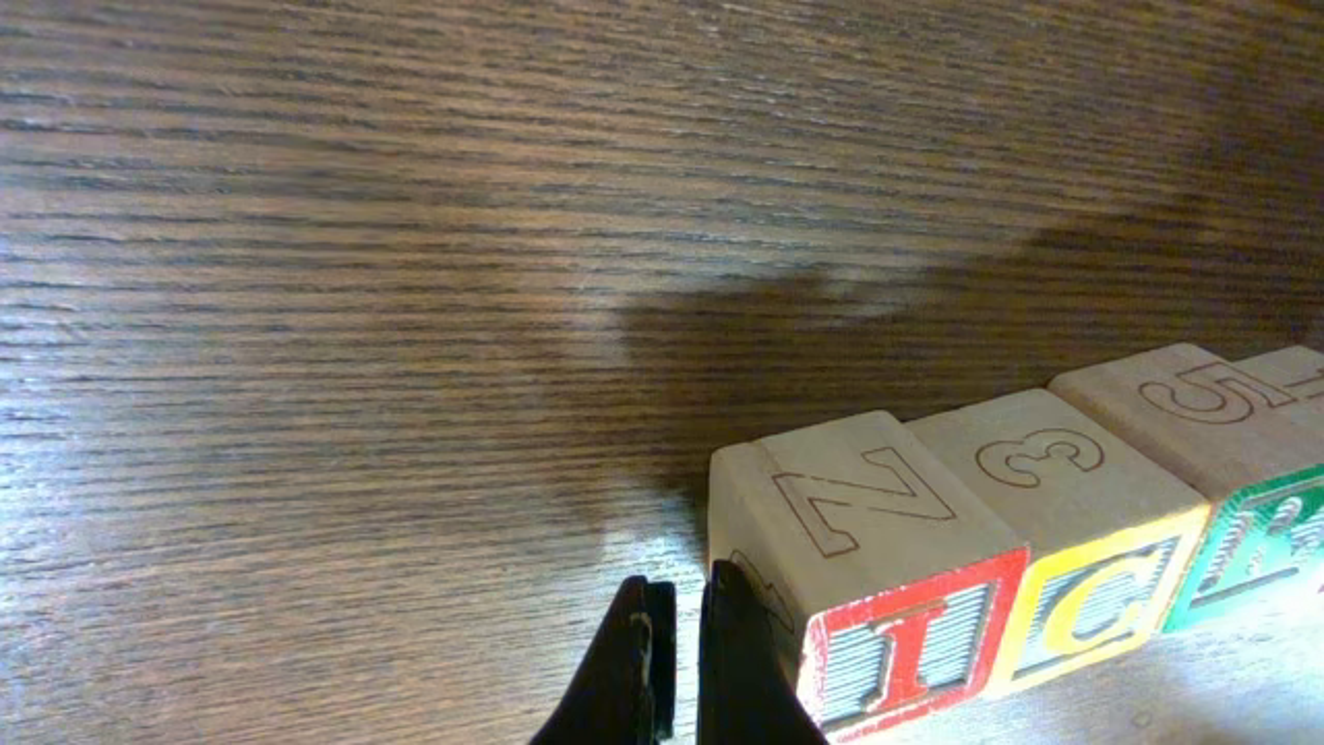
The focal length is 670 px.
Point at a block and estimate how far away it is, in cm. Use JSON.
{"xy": [880, 557], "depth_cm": 7.8}
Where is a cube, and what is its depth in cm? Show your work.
Location: (1180, 402)
Endpoints: (1156, 350), (1274, 598)
Apparent size = sqrt((1274 - 1156)^2 + (598 - 350)^2) = 275 px
Real size ≈ 4.3 cm
Depth = focal length * real size / apparent size = 670 * 4.3 / 275 = 10.5 cm
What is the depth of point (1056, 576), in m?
0.084
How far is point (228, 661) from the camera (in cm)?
9.1
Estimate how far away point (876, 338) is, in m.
0.096
